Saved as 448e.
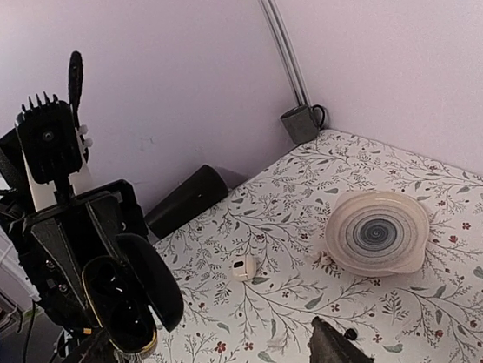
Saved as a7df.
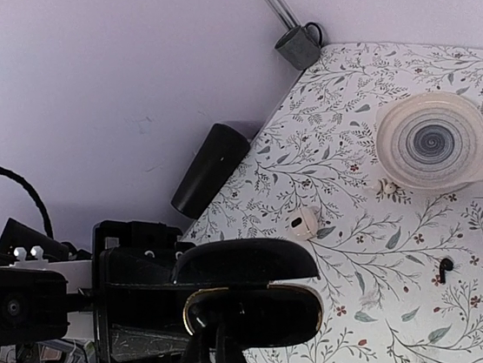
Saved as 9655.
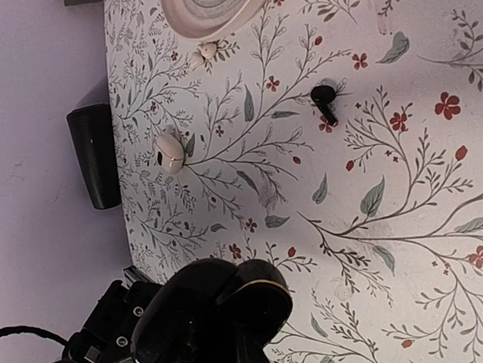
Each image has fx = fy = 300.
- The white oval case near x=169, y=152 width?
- about 5.0 centimetres
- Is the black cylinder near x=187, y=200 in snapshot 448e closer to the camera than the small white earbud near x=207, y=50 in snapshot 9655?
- no
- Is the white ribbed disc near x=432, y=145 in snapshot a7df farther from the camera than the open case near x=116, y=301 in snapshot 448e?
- yes
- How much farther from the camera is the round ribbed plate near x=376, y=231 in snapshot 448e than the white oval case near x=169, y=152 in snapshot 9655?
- 8.3 centimetres
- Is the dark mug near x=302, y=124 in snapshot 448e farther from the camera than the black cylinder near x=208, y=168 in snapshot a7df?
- yes
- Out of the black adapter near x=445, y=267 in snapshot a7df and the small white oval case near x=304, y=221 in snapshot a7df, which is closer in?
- the black adapter
